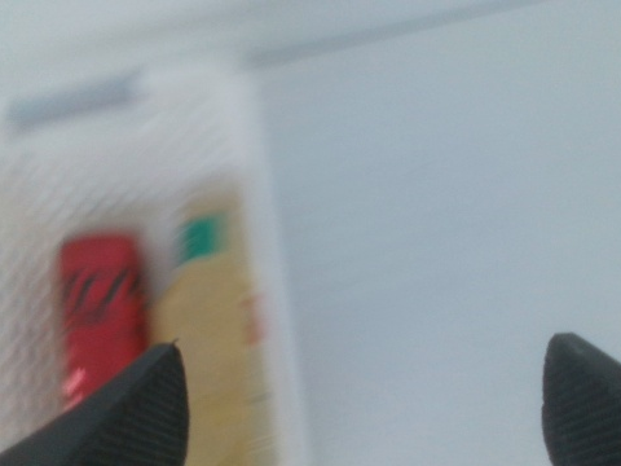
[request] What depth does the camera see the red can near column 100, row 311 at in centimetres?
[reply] About 37.1 cm
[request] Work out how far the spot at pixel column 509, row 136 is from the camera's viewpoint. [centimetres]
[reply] About 44.7 cm
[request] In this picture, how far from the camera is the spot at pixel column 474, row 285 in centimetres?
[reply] About 41.7 cm
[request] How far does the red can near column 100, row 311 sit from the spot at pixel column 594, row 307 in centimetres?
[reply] About 33.2 cm
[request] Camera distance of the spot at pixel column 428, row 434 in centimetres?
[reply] About 39.4 cm
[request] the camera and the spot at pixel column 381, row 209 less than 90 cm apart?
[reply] Yep
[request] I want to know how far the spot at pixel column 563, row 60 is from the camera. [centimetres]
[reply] About 46.6 cm
